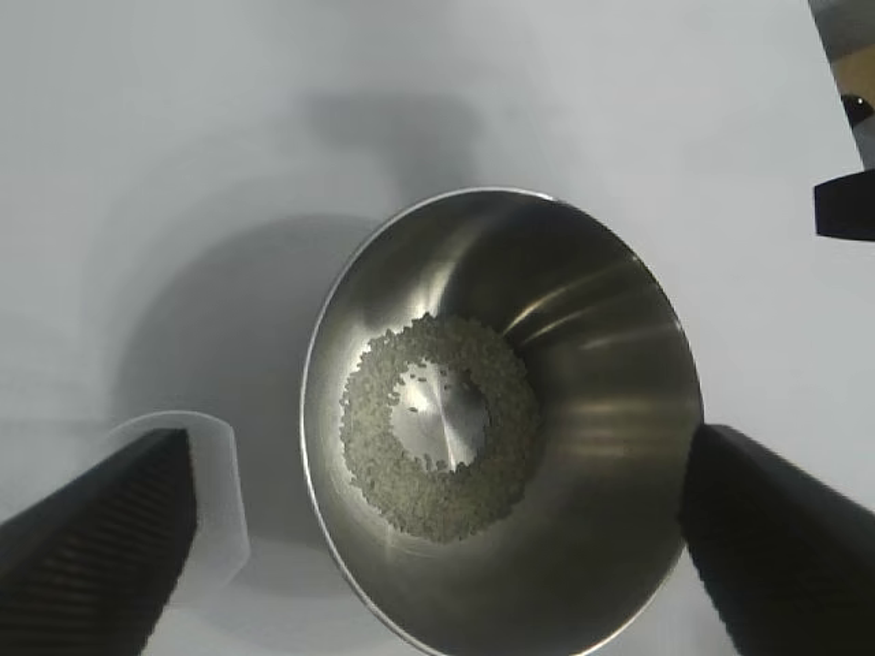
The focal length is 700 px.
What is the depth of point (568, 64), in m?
0.51
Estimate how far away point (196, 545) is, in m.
0.33
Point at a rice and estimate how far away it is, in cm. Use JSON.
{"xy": [439, 504], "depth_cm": 38.5}
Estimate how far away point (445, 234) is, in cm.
35.7
